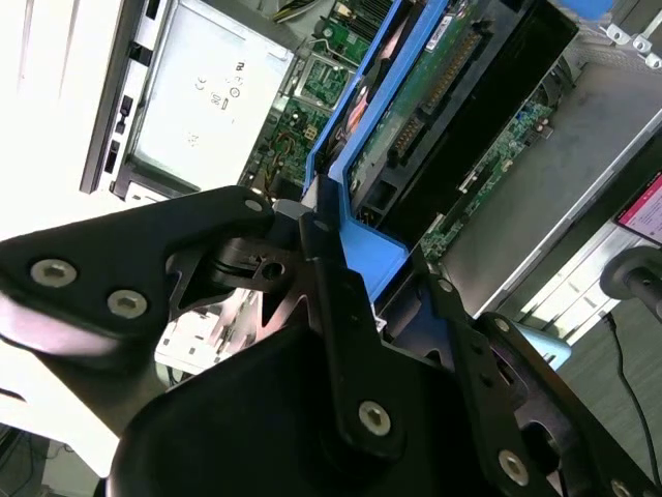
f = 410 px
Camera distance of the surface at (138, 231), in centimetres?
8.2
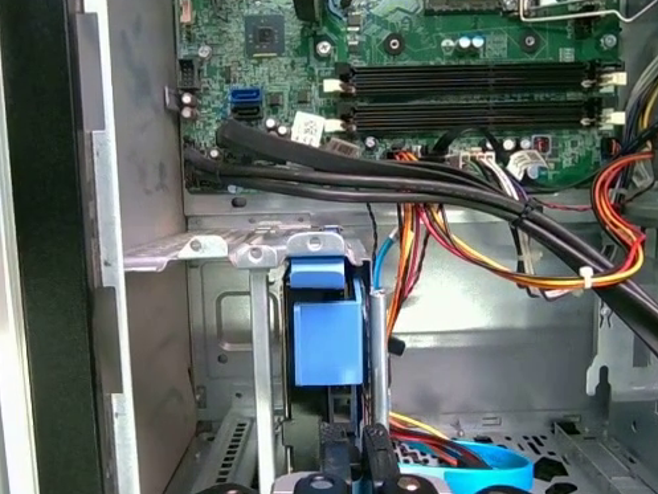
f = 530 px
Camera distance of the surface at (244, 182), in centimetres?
24.1
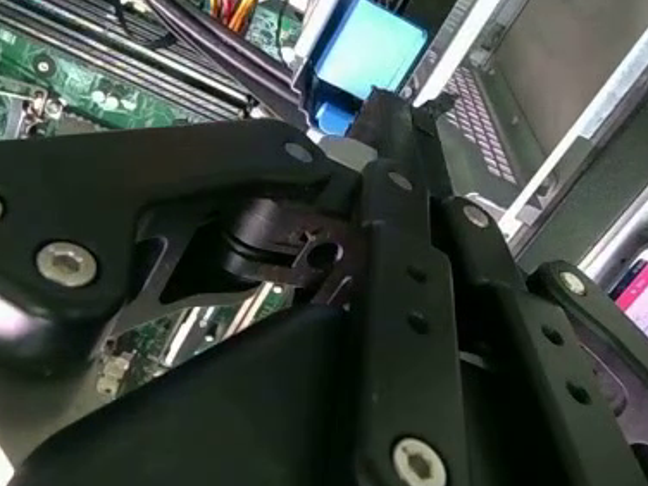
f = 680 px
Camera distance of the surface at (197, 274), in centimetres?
10.9
